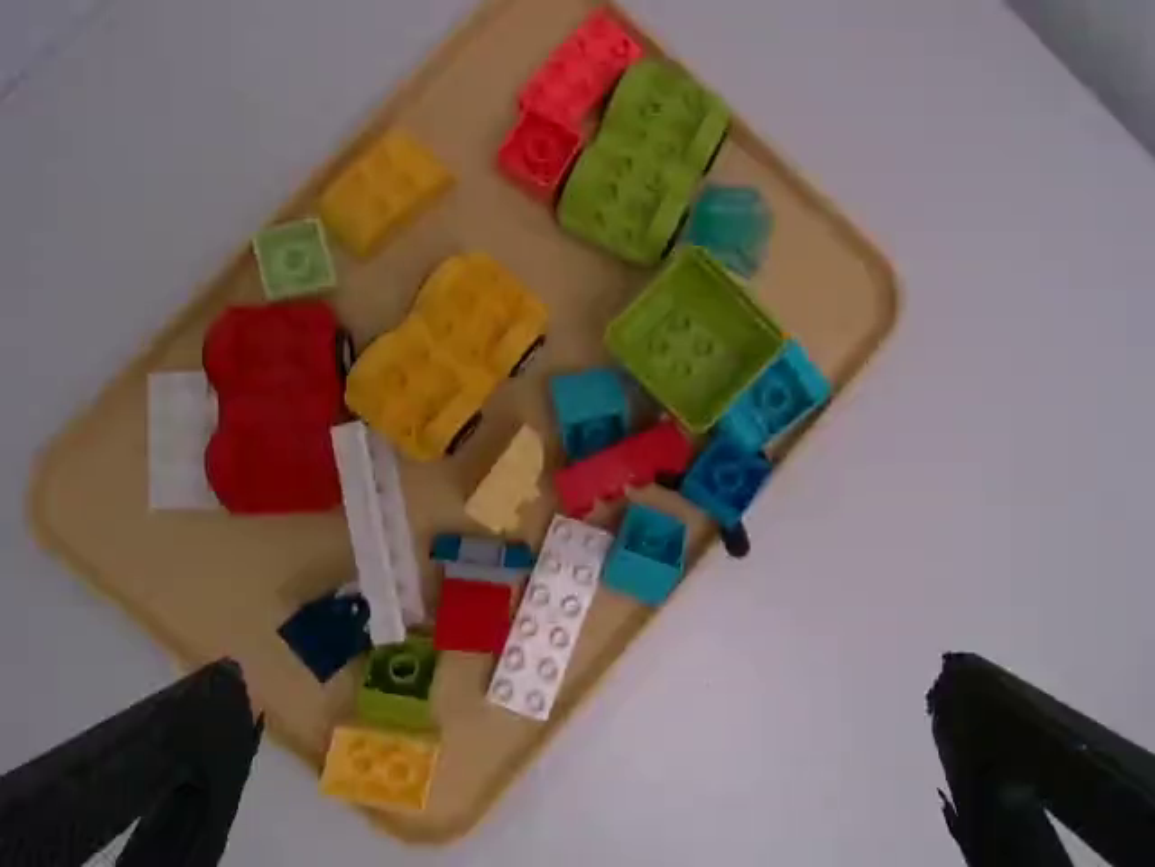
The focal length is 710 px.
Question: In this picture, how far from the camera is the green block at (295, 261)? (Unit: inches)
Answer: The estimated depth of the green block at (295, 261) from the camera is 12.9 in.

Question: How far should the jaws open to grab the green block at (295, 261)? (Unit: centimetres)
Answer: The true width of the green block at (295, 261) is 3.3 cm.

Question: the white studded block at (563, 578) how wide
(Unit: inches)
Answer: The span of the white studded block at (563, 578) from edge to edge is 1.2 in.

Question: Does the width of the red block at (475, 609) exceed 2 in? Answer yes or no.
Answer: no

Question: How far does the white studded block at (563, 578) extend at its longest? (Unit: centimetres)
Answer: The longest side of the white studded block at (563, 578) is approximately 9.7 cm.

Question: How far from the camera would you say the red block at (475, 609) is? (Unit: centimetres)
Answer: Looking through the camera, the red block at (475, 609) is about 32.6 cm away.

